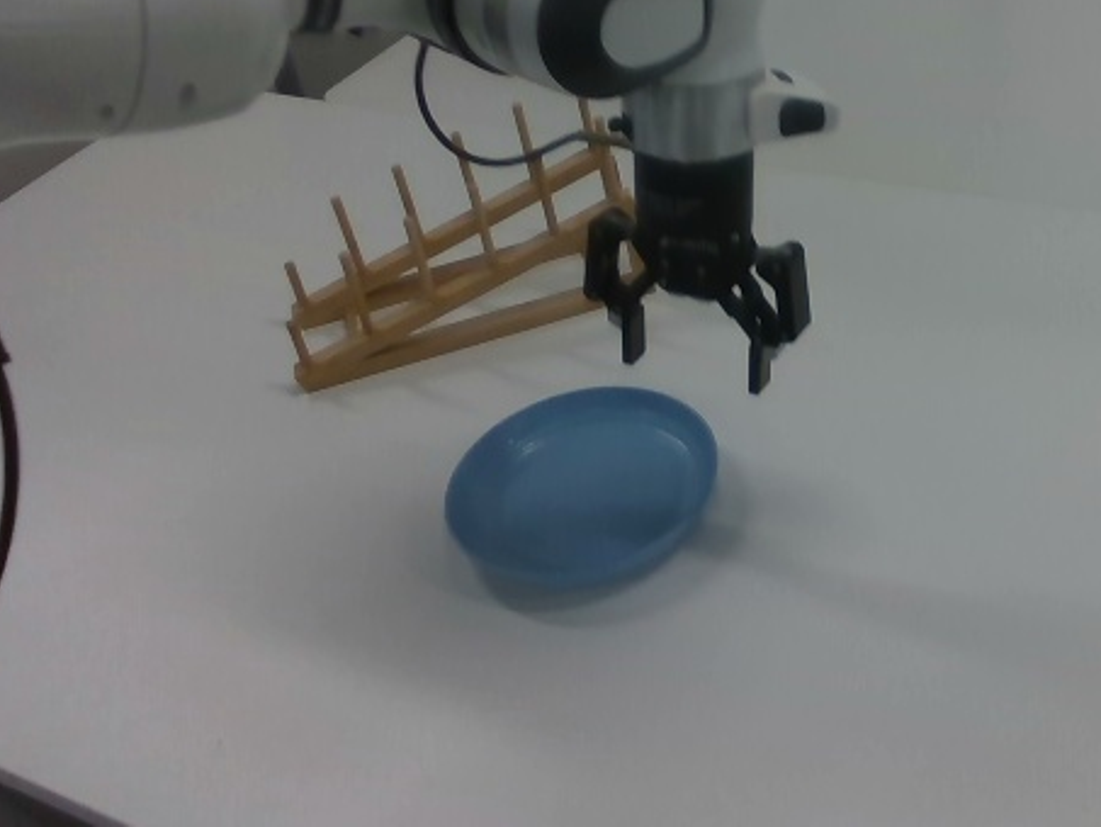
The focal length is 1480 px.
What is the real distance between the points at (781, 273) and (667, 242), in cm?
7.9
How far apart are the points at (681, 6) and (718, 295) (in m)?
0.21
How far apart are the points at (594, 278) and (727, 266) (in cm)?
10.0
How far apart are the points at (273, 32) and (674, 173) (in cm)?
29.6
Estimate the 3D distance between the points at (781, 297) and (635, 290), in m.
0.10
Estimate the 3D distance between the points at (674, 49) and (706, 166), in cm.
11.1
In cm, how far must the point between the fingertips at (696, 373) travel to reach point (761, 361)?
5.6
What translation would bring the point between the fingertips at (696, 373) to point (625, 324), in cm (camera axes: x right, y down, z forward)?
-4.6, -3.3, -0.7
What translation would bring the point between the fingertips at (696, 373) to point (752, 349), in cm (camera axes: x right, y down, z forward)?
3.8, -1.9, -4.0
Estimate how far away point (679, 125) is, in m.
0.86
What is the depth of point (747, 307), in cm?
92.9
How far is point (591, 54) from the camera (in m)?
0.77
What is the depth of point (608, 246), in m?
0.95
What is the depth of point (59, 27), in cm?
55.8
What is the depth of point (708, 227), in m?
0.89
